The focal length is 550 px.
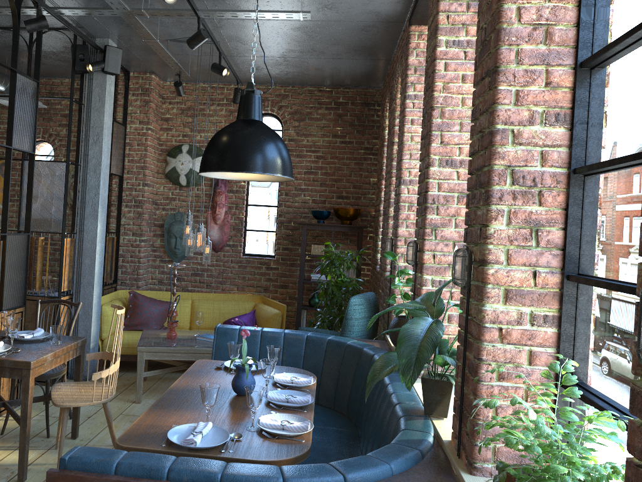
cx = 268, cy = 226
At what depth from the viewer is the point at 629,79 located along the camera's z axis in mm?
1540

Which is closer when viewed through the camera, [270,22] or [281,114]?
[270,22]

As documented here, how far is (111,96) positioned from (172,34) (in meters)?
0.90

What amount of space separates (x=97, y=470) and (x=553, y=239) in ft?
5.39

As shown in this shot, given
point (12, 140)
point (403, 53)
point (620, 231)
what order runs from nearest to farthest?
point (620, 231) < point (12, 140) < point (403, 53)

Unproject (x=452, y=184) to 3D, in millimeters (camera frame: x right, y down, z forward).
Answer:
(1006, -229, 3016)

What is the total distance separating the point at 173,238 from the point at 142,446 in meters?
4.55

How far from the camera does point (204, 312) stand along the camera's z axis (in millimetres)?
6379

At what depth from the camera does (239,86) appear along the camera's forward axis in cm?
675

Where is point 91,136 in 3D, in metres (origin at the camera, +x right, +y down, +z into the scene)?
(-1.72, -0.88, 5.37)

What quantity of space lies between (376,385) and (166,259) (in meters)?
4.15

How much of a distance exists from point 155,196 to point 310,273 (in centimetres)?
213

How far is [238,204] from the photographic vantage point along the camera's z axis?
265 inches

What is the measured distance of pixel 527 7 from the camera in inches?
71.3

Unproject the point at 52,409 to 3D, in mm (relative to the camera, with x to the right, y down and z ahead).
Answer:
(-1764, 1497, 4529)

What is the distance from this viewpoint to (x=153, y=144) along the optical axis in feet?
21.8

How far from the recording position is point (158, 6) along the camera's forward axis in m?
4.47

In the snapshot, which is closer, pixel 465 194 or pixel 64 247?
pixel 465 194

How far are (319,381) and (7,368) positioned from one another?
2044 mm

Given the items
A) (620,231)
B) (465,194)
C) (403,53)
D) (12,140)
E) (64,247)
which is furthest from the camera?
(64,247)

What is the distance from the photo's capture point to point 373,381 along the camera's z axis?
237 cm

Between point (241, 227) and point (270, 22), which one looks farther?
point (241, 227)

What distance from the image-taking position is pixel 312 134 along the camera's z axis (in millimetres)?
6642
